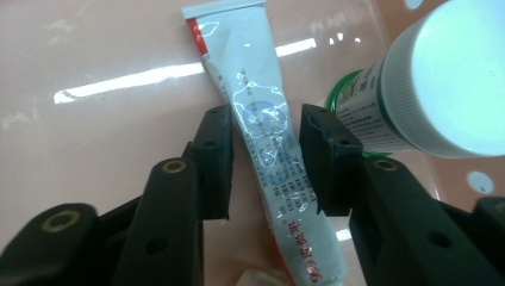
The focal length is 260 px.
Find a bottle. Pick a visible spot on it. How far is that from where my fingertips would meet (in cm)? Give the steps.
Where the fingertips would meet: at (264, 132), depth: about 10.8 cm
Bottle: at (428, 89), depth: about 6.1 cm
Ahead = object depth - fingertip depth = 6.1 - 10.8 = -4.7 cm
Right of the fingertips: about 3.7 cm
Down from the fingertips: about -0.8 cm
Straight-line distance = sqrt(ahead^2 + right^2 + down^2) = sqrt((-4.7)^2 + 3.7^2 + (-0.8)^2) = 6.0 cm
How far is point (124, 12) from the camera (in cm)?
10.8
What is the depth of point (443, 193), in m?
0.113
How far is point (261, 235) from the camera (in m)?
0.109
